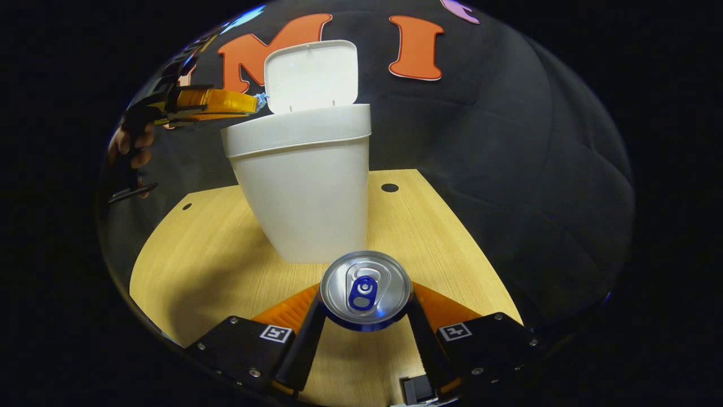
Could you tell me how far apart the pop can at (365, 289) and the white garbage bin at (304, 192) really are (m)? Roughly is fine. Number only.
0.15

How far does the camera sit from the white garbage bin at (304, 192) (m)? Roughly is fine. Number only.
0.21

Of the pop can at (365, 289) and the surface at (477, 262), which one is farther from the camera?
surface at (477, 262)

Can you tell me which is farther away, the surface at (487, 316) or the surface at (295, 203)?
surface at (295, 203)

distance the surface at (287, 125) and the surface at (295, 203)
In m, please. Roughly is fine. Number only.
0.11

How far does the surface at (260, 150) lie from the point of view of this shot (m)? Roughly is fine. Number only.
0.16

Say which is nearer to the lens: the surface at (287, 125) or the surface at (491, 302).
surface at (287, 125)

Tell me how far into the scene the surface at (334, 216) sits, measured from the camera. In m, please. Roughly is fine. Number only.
0.25

